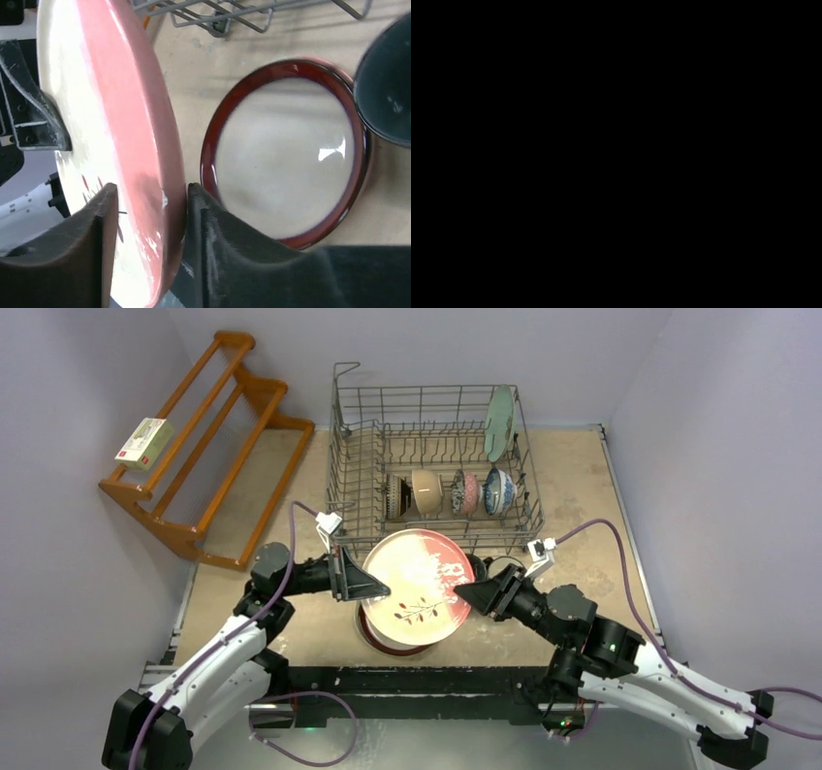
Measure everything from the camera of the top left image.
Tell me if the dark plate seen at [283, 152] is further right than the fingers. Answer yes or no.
yes
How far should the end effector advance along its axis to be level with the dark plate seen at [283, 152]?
13.5 centimetres
